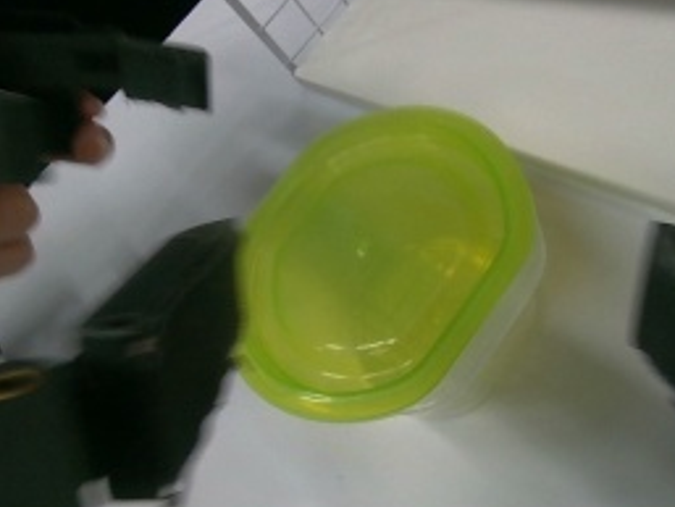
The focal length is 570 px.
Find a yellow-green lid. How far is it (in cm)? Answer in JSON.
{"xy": [390, 237], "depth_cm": 17.6}
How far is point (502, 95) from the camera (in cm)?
24.4
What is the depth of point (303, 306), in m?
0.178
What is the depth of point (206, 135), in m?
0.379
